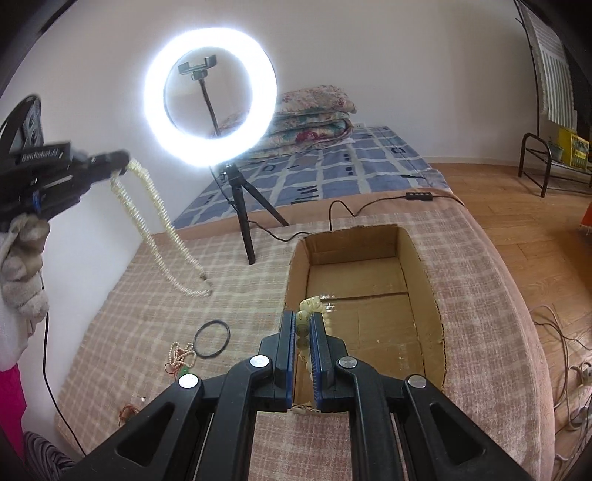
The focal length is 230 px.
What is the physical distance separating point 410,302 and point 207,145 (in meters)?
0.429

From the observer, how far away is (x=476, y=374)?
18.4cm

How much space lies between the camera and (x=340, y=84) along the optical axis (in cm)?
115.5

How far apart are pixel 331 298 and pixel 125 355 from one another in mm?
427

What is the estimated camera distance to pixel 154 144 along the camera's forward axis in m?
0.715

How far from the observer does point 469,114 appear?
1045 millimetres

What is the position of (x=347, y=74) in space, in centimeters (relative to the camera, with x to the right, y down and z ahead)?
(32.1, -118.4, 109.9)

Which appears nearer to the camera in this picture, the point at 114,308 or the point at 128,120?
the point at 114,308

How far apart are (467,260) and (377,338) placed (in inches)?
8.42

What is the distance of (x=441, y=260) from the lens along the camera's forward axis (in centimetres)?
33.0

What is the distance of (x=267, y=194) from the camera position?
73.8 centimetres

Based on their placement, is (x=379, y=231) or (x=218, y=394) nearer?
(x=218, y=394)

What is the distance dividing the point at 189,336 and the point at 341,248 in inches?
11.87

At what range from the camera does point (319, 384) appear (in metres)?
0.070

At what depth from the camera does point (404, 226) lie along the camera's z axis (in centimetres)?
42.1

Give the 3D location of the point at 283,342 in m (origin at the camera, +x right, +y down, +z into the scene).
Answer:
(-0.006, 0.035, 0.089)

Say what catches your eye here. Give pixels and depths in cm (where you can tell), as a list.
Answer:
- twisted pearl necklace (159,237)
- pale green bead bracelet (309,307)
- checked blanket (237,296): 39.4 cm
- tripod (238,184): 42.7 cm
- black ring bangle (212,339)
- open cardboard box (426,274)

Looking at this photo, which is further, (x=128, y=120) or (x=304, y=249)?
(x=128, y=120)
